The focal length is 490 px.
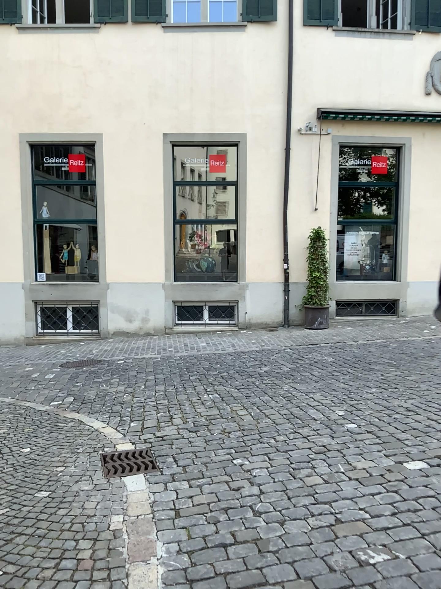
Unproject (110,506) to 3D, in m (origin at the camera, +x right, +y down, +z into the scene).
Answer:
(-0.68, 1.30, 2.99)

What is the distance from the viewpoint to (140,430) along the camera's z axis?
4.42 metres

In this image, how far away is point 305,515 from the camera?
2738 millimetres

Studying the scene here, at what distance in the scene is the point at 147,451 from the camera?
388cm

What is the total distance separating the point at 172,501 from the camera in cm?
301

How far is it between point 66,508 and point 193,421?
1.78m

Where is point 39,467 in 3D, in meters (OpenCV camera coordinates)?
(-1.35, 1.29, 3.62)

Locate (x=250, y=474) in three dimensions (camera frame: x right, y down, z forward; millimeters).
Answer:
(199, 1241, 3354)

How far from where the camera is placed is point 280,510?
281 cm

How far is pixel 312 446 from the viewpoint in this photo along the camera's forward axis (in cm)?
377

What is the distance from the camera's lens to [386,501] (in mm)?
2816

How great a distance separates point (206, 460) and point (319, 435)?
3.24 ft

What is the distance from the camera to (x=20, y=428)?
14.9 ft

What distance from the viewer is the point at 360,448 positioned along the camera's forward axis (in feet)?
12.0
